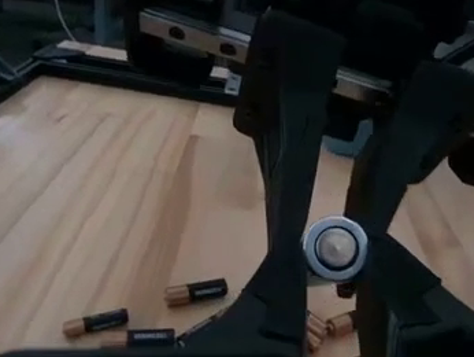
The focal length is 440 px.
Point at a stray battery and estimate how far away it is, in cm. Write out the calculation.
Position in the image: (206, 290)
Edge pixels: (164, 298), (226, 287)
Span in pixels = √((226 − 164)² + (298 − 287)²) = 63 px
True span ≈ 4.8 cm
Depth = focal length × true span ÷ span in pixels = 440 × 4.8 ÷ 63 = 33.5 cm
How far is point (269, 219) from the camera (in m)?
0.14
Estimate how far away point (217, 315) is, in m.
0.34
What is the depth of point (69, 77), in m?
0.68
